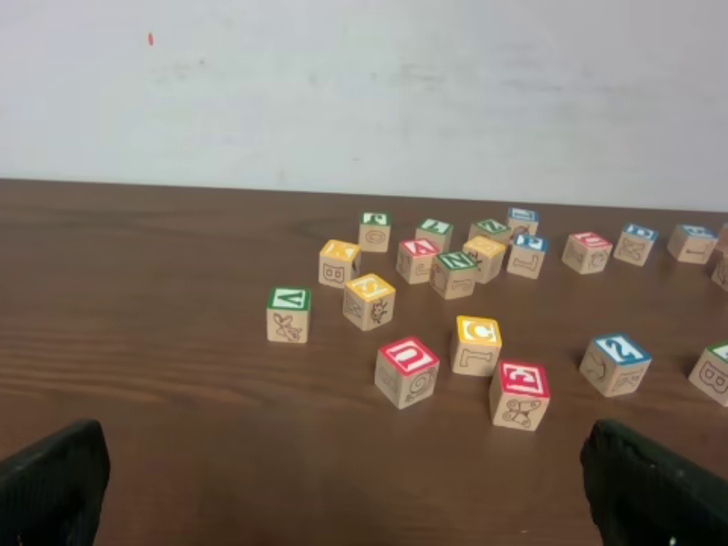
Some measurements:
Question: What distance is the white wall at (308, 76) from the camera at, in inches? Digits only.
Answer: 21.7

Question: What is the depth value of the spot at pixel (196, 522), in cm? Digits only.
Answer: 24.6

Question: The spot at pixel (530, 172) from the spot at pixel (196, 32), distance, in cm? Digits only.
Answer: 42.3

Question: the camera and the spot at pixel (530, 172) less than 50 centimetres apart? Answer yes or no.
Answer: no

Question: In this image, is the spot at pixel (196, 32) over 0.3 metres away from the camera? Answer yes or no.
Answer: yes

